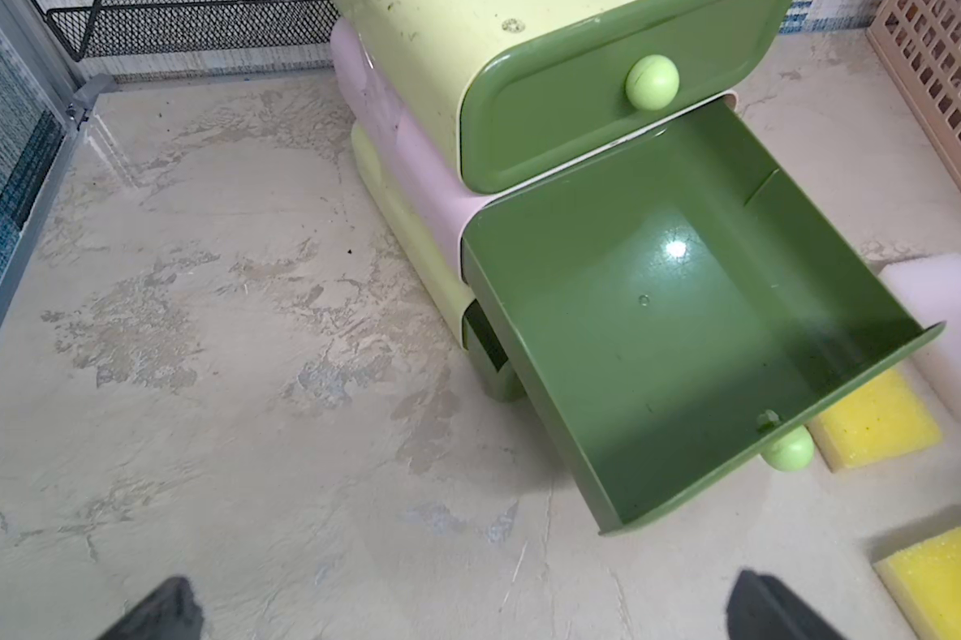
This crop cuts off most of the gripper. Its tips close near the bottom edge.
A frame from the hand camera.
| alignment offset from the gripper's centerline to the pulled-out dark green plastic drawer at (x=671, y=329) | 0.115 m right and 0.070 m down. |
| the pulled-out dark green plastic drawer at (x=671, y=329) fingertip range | 0.250 m. |
